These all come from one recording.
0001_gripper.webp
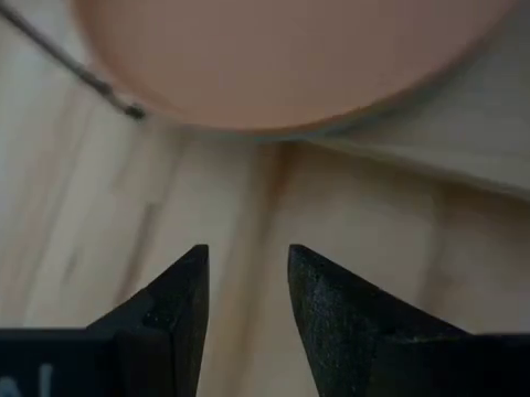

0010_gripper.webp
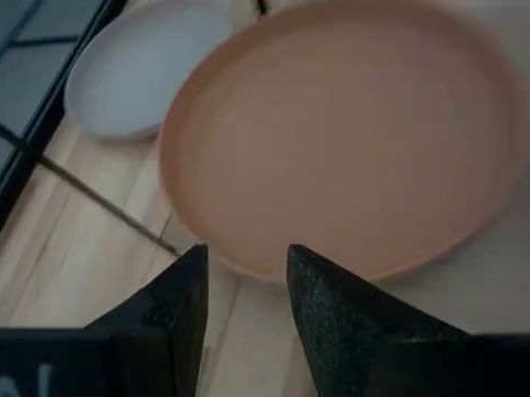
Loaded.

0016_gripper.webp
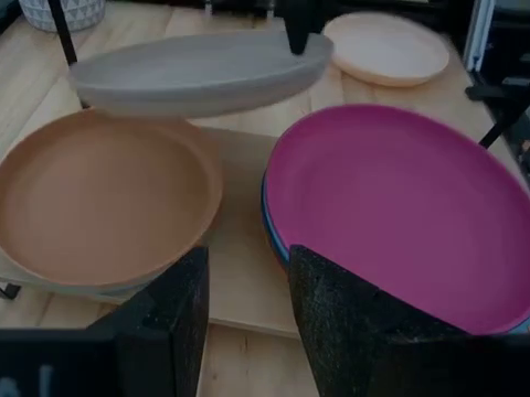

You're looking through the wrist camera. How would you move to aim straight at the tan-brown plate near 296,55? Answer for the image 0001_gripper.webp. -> 0.021 m right; 0.062 m up.
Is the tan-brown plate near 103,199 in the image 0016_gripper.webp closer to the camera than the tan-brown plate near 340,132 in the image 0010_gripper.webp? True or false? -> False.
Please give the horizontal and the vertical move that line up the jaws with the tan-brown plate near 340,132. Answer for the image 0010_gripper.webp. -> 0.062 m right; 0.021 m up.
